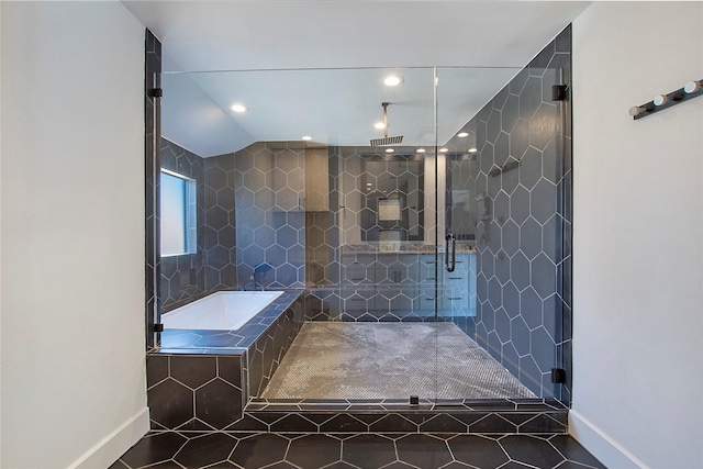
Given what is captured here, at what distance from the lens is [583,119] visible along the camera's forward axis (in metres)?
1.40

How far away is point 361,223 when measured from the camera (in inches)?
133

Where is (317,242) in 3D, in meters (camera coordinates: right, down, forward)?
(-0.39, 0.09, 3.43)

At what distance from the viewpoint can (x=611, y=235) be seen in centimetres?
124

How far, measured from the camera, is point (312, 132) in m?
3.10

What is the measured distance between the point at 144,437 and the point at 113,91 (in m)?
1.66

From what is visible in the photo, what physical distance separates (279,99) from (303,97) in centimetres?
20

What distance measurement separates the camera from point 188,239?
2877mm

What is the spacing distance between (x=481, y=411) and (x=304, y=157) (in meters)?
2.87

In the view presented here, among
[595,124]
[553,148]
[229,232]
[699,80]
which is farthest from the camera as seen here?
[229,232]

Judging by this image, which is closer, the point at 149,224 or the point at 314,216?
the point at 149,224

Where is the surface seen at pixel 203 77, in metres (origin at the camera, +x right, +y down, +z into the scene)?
(-0.98, -1.05, 1.94)

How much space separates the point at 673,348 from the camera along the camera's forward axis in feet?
3.24

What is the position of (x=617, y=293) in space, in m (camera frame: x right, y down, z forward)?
(1.11, 0.25, 1.21)

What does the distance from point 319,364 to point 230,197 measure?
2.05 metres

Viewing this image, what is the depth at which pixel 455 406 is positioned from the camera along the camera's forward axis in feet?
4.90

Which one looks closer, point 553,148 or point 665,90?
point 665,90

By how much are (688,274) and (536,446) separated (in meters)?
0.99

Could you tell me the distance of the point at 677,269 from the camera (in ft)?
3.21

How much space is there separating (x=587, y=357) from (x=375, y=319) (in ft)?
6.64

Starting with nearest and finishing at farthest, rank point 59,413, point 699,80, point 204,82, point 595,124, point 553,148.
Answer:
point 699,80 < point 59,413 < point 595,124 < point 553,148 < point 204,82

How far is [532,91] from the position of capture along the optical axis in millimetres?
1783

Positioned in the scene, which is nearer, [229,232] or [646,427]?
[646,427]
